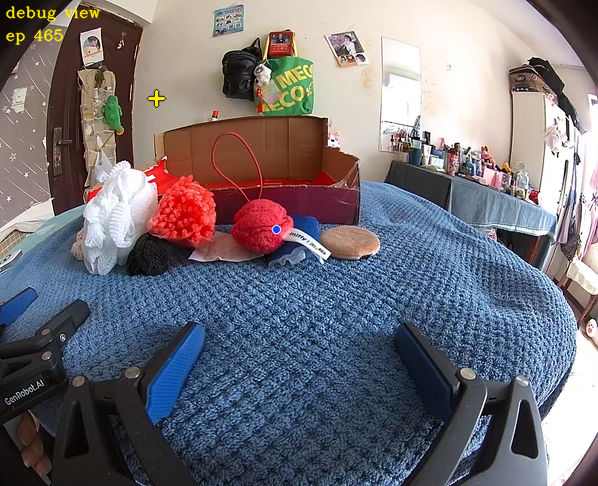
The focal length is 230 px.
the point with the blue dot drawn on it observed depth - 158 mm
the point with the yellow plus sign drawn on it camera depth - 1059 mm
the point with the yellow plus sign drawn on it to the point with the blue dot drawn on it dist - 1721 mm
